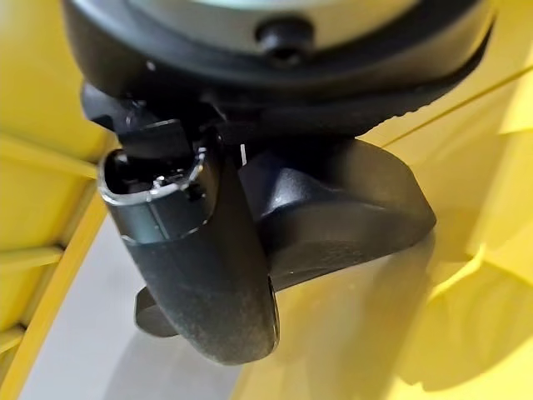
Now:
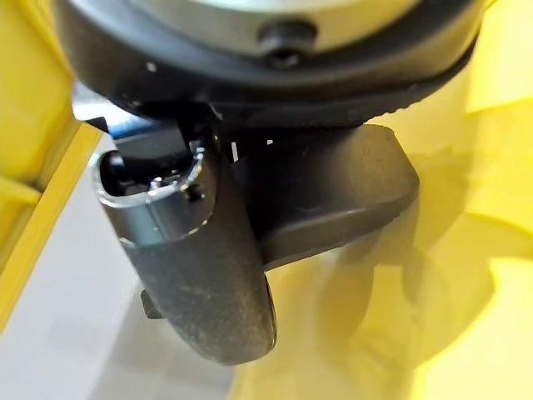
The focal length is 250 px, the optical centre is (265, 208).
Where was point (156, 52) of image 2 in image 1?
on the gripper
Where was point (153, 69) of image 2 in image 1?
on the gripper
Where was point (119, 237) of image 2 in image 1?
on the gripper
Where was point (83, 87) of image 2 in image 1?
on the gripper
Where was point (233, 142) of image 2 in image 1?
on the gripper
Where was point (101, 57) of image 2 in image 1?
on the gripper
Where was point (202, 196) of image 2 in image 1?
on the gripper
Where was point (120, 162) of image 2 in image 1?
on the gripper
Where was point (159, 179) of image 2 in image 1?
on the gripper
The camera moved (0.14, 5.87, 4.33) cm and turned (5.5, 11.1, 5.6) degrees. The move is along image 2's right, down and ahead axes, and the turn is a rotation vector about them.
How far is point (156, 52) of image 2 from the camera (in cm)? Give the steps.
In image 1: it moves with the camera, so can't triangulate
Depth ≈ 4.3 cm
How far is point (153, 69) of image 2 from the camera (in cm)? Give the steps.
In image 1: it moves with the camera, so can't triangulate
Depth ≈ 4.6 cm
